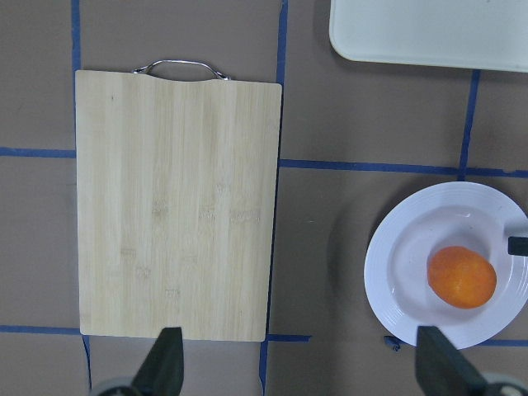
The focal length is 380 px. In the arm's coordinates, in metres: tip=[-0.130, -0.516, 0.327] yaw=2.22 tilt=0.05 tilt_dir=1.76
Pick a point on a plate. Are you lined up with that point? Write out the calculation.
Plate: at (470, 214)
Spot straight below the gripper: (267, 211)
Error right in the picture ≈ 0.256 m
Error up in the picture ≈ -0.011 m
Picture right, in the arm's axes = (cos(yaw), sin(yaw)) = (cos(2.22), sin(2.22)) = (-0.605, 0.797)
Picture up, in the arm's axes = (-sin(yaw), cos(yaw)) = (-0.797, -0.605)
Move = error right × picture right + error up × picture up = 0.256 × (-0.605, 0.797) + (-0.011) × (-0.797, -0.605) = (-0.146, 0.211) m
Target = tip + move = (-0.130, -0.516) + (-0.146, 0.211) = (-0.276, -0.305) m
Distance to move = √((-0.146)² + 0.211²) = 0.257 m
Lined up (within 0.02 m)? 0.257 ≥ 0.02, so no
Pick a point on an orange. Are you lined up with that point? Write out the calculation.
Orange: at (460, 276)
Spot straight below the gripper: (267, 211)
Error right in the picture ≈ 0.220 m
Error up in the picture ≈ -0.074 m
Picture right, in the arm's axes = (cos(yaw), sin(yaw)) = (cos(2.22), sin(2.22)) = (-0.605, 0.797)
Picture up, in the arm's axes = (-sin(yaw), cos(yaw)) = (-0.797, -0.605)
Move = error right × picture right + error up × picture up = 0.220 × (-0.605, 0.797) + (-0.074) × (-0.797, -0.605) = (-0.074, 0.220) m
Target = tip + move = (-0.130, -0.516) + (-0.074, 0.220) = (-0.204, -0.296) m
Distance to move = √((-0.074)² + 0.220²) = 0.232 m
Lined up (within 0.02 m)? 0.232 ≥ 0.02, so no
